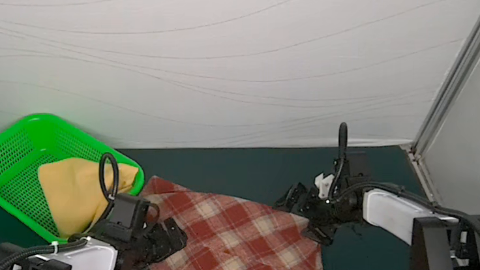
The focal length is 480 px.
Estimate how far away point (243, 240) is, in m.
1.045
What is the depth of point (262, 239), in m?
1.050
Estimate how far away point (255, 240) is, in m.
1.048
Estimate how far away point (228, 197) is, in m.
1.106
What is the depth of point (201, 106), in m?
1.163
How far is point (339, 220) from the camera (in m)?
0.907
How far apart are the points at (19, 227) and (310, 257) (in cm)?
61.7
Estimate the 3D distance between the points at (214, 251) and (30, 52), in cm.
59.3
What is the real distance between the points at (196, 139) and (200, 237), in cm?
31.8
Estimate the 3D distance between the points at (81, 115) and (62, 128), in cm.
5.9
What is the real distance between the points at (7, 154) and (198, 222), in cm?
49.7
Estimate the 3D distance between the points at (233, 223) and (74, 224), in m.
0.348
